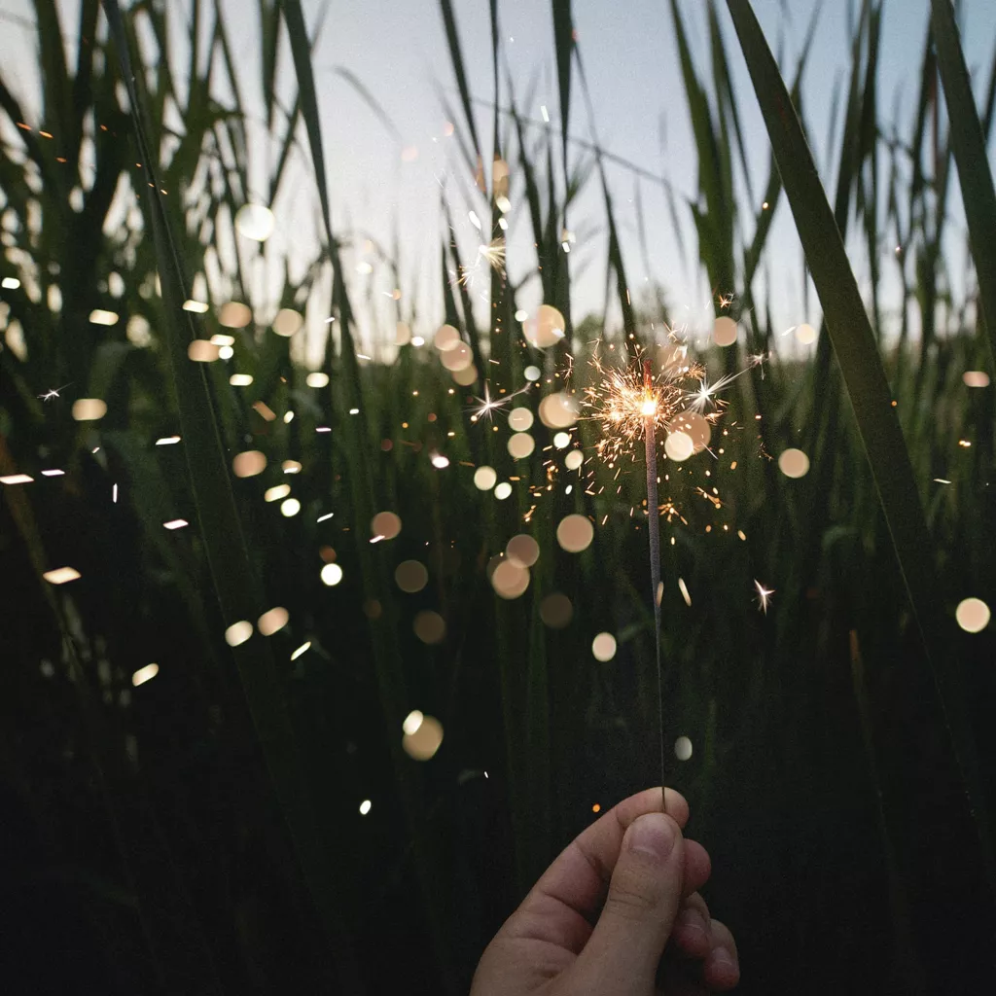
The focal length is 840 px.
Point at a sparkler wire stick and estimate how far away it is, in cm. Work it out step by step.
Position in the image: (656, 554)
Opposite edges: (648, 360), (663, 810)
Apparent span = sqrt((663 - 648)^2 + (810 - 360)^2) = 450 px
True span ≈ 16.5 cm
Distance from the camera = focal length * true span / apparent span = 840 * 16.5 / 450 = 30.8 cm
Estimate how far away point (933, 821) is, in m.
0.405
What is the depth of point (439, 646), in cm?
45.0
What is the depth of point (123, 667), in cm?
42.3
